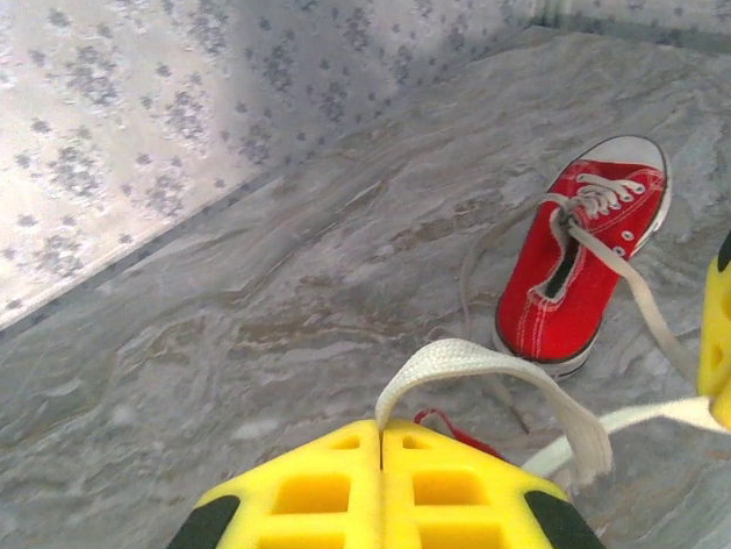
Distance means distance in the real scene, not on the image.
the spot at (192, 456) to the spot at (21, 19) dist ... 36 centimeters
the spot at (158, 368) to the spot at (83, 439) dist ... 7 centimeters
the spot at (216, 385) to the spot at (150, 211) dist ... 23 centimeters
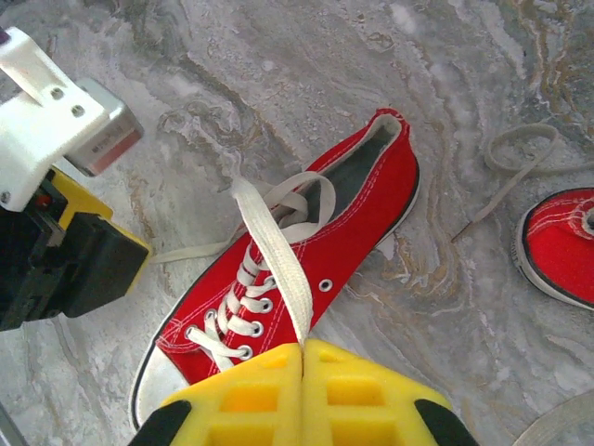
the spot at (496, 262) to the spot at (536, 135) dist ... 9 centimeters
the spot at (173, 241) to the spot at (354, 78) dist ... 19 centimeters
the spot at (83, 124) to the spot at (130, 316) dist ... 18 centimeters
